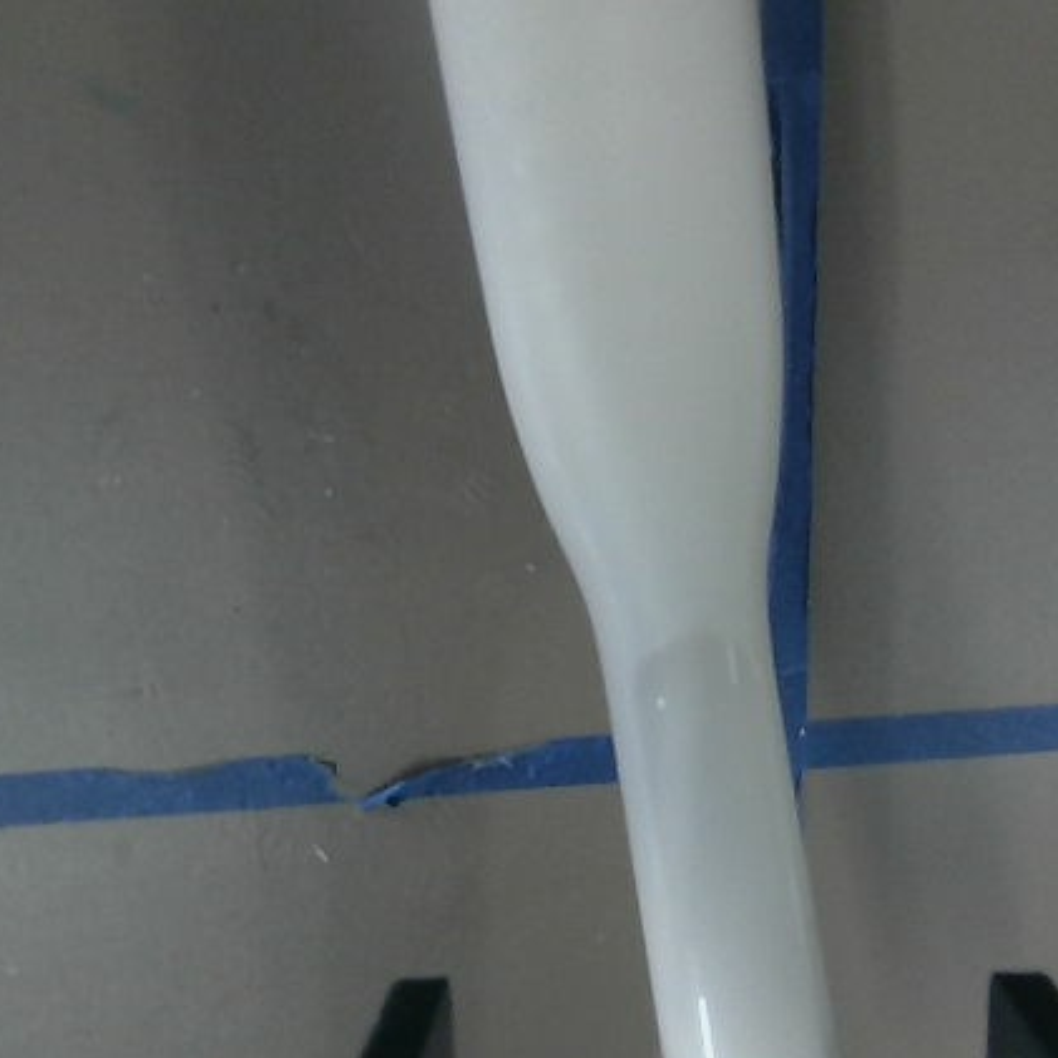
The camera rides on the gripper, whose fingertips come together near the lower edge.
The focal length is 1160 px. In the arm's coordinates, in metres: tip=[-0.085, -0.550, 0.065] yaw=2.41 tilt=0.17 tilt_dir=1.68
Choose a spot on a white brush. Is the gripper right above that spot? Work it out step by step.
White brush: at (611, 139)
Spot straight below the gripper: (719, 1032)
Gap right in the image ≈ -0.012 m
Gap up in the image ≈ 0.117 m
Image right, in the arm's axes = (cos(yaw), sin(yaw)) = (cos(2.41), sin(2.41)) = (-0.744, 0.668)
Image up, in the arm's axes = (-sin(yaw), cos(yaw)) = (-0.668, -0.744)
Move = gap right * image right + gap up * image up = -0.012 * (-0.744, 0.668) + 0.117 * (-0.668, -0.744) = (-0.069, -0.095) m
New position = tip + move = (-0.085, -0.550) + (-0.069, -0.095) = (-0.154, -0.645) m
Length of the move = sqrt((-0.069)^2 + (-0.095)^2) = 0.117 m
Lined up (within 0.02 m)? 0.117 >= 0.02, so no
